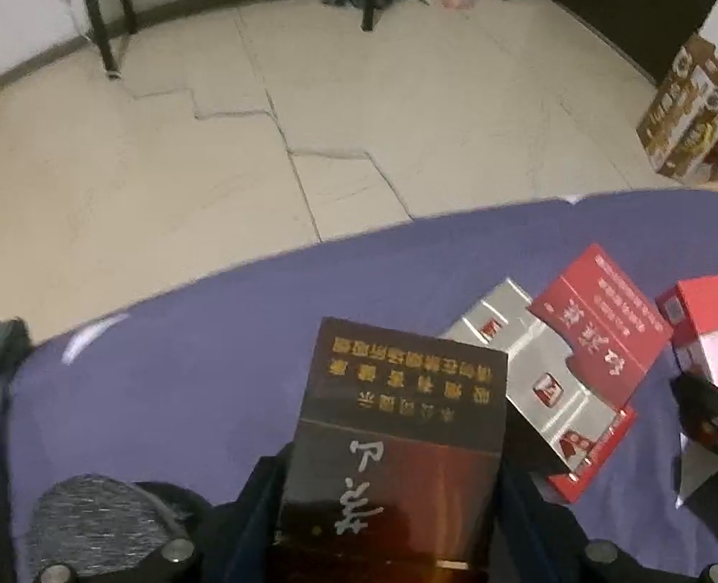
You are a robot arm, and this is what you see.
> Find the depth of the dark brown box at [391, 492].
3.7 inches
> For the spot at pixel [229, 24] and the spot at pixel [354, 111], whose distance to the camera is larger?
The spot at pixel [229, 24]
> How far into the scene is the spot at pixel [580, 224], counting from the camera?
9.7 inches
